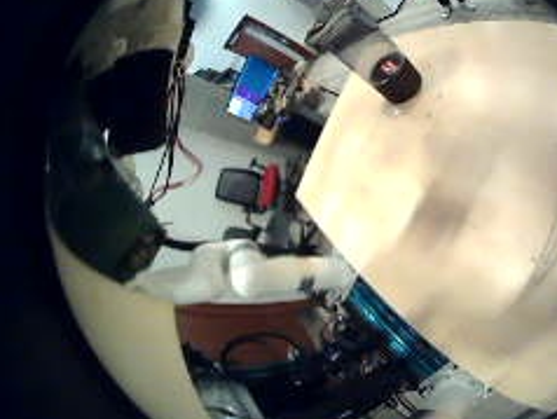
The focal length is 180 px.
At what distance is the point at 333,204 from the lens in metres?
0.538

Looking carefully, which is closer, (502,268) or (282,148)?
(502,268)

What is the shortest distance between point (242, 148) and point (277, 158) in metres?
0.569

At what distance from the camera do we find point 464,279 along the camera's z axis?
0.169 m

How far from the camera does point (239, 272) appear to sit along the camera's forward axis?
1.355 ft

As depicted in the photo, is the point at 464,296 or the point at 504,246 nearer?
the point at 504,246

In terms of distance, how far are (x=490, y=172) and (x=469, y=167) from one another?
0.041 meters

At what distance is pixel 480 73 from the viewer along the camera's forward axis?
0.112 meters

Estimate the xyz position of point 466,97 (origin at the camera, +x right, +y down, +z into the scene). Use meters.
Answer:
(0.344, -0.219, 0.155)

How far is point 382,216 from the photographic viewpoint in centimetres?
35.2

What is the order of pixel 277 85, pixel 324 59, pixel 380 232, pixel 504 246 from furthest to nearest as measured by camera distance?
1. pixel 324 59
2. pixel 277 85
3. pixel 380 232
4. pixel 504 246

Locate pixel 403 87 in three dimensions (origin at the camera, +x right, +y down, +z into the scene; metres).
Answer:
(0.265, -0.286, 0.269)

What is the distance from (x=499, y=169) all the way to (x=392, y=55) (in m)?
0.322

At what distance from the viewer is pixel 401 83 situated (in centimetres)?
26.1

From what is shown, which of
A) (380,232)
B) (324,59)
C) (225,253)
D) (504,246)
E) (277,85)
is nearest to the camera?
(504,246)

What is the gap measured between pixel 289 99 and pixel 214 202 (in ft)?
5.066

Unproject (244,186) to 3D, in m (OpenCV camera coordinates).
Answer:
(-0.438, -0.284, 2.354)

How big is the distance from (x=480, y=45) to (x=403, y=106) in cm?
26.7

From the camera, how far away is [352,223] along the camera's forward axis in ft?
1.463

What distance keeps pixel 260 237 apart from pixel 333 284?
1.657 m

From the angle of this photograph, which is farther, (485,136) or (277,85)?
(277,85)

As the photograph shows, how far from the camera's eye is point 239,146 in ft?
8.908

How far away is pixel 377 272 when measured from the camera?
348 mm
